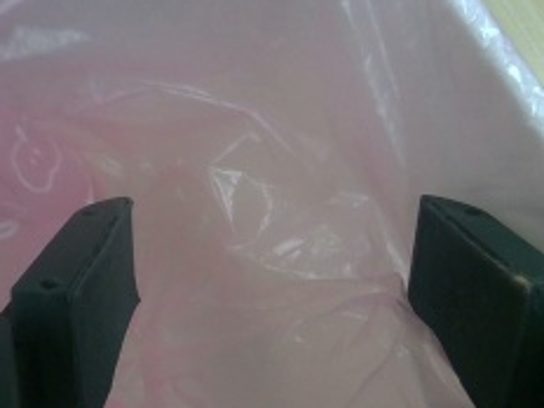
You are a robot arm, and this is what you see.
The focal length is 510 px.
- distance between the surface at (195,205) and the surface at (24,130): 85 mm
- depth order the surface at (291,198) vs the surface at (540,3) - farther: the surface at (540,3)
- the surface at (195,205) camera range: 230 mm
- depth of the surface at (158,322): 217 mm
- distance from the surface at (158,322) to the surface at (540,3): 286 mm
- depth at the surface at (24,130): 221 mm
- the surface at (179,238) ↔ the surface at (385,371) distance: 108 mm
- depth to the surface at (179,238): 226 mm
